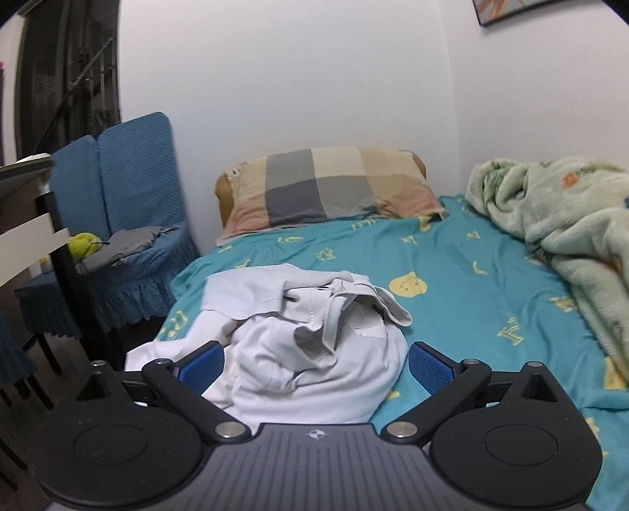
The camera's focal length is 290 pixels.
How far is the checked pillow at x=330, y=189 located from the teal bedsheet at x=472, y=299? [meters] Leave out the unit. 0.633
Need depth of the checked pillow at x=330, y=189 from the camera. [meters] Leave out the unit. 0.930
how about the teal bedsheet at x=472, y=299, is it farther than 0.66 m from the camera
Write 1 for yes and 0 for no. 0
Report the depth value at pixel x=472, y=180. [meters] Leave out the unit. 0.838
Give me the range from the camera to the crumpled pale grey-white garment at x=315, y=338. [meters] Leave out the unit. 0.262
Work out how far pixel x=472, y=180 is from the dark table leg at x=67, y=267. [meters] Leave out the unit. 1.196
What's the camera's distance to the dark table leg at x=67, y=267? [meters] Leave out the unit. 0.521
